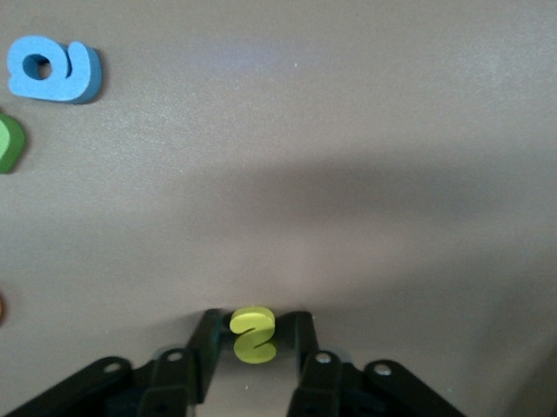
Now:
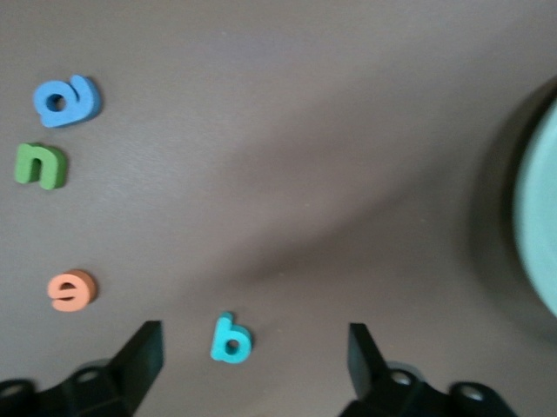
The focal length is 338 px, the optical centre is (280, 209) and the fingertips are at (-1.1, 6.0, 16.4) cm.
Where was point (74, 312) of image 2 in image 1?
out of view
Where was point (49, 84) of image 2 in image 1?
[38, 40]
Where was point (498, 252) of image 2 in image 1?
out of view
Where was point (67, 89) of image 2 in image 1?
[60, 55]
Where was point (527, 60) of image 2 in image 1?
out of view
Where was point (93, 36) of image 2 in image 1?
[124, 0]
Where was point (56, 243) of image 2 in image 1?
out of view
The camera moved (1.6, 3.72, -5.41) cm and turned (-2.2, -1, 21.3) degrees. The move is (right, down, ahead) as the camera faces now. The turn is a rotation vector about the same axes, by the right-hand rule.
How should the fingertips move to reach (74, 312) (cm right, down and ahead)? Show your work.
Same point in image 1: out of view, so can't triangulate
Depth ≈ 22.3 cm
Right of the camera ≈ -13.8 cm
Down from the camera ≈ 6.9 cm
Offset = (right, down, depth) - fingertips = (-13.8, 6.9, 22.3) - (-1.1, 6.0, 16.4) = (-12.7, 0.9, 5.9) cm
Between the fingers? no
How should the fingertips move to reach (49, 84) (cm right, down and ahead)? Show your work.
Same point in image 1: (38, 40)
Lens distortion: small
Without the rotation = (38, 40) rotated by (2.2, 1, -21.3) degrees = (-4, 126)
Shift in x = -4 - 49 = -53 px
Pixels from centre = -4 - 280 = -284 px
Depth = (focal length · move right - pixels from centre · move ahead) / shift = (338 · 1.6 - (-284) · (-5.41)) / (-53) = (540.8 - 1536.44) / (-53) = -995.64 / (-53) = 18.8 cm
Right of the camera ≈ -13.1 cm
Down from the camera ≈ -7.1 cm
Offset = (right, down, depth) - fingertips = (-13.1, -7.1, 18.8) - (-1.1, 6.0, 16.4) = (-12.0, -13.1, 2.4) cm
Between the fingers? no
